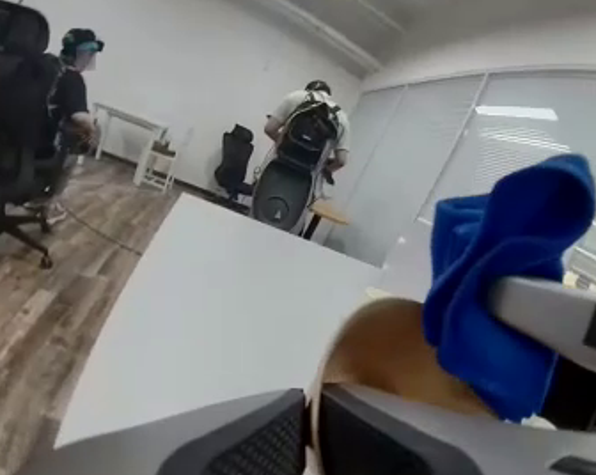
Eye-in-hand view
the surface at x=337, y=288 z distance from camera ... 65.9 cm
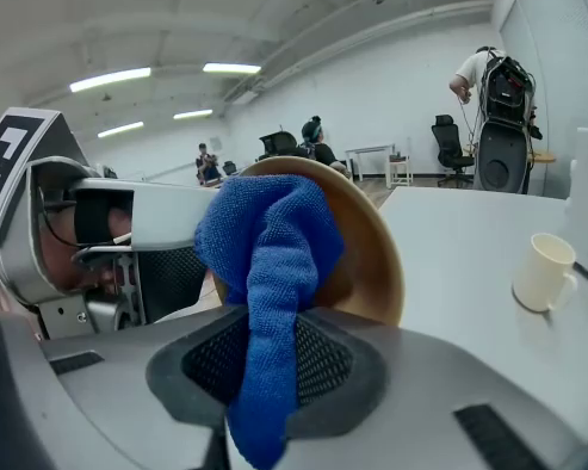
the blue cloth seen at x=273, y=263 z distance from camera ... 9.2 cm
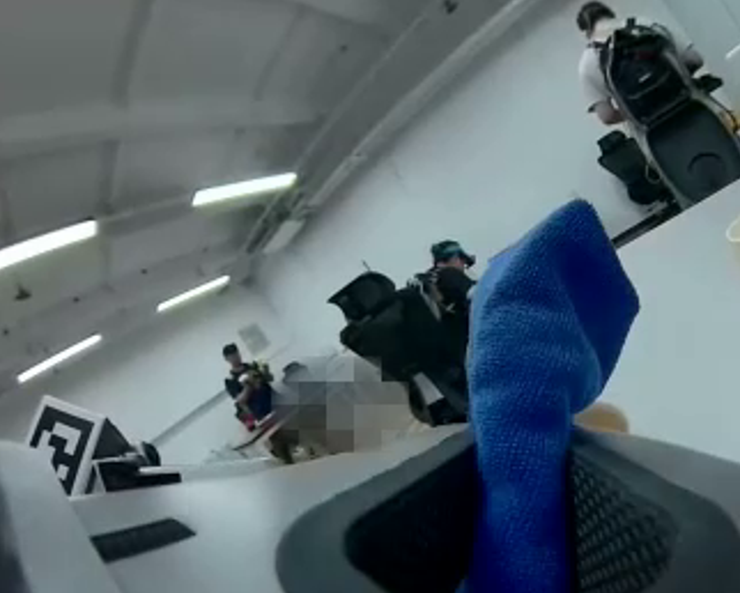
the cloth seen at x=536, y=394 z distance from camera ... 8.7 cm
